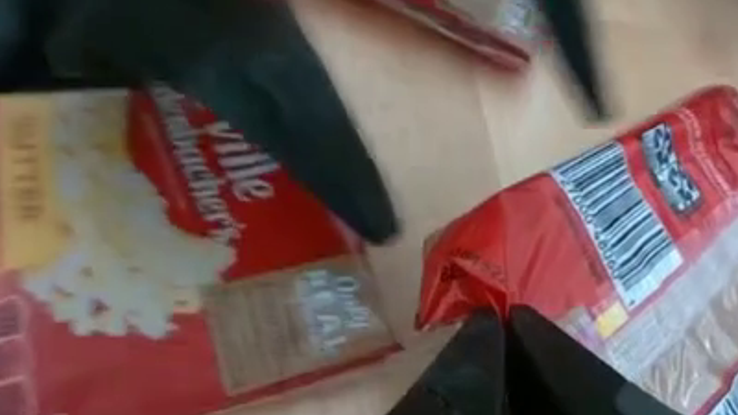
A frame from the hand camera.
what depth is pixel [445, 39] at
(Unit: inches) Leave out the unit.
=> 8.8
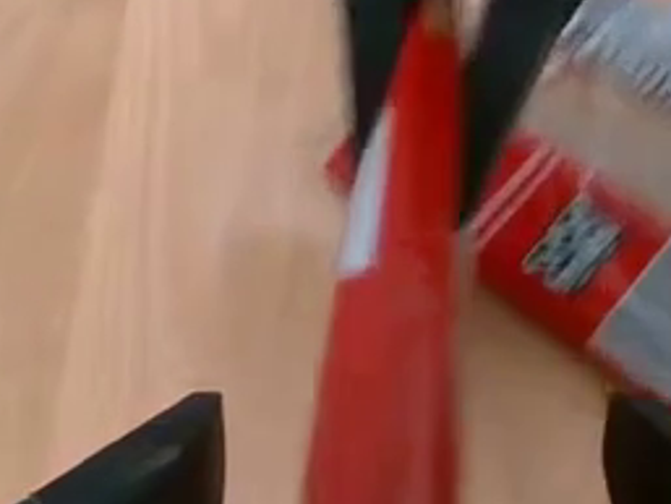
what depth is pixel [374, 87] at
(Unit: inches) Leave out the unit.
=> 5.2
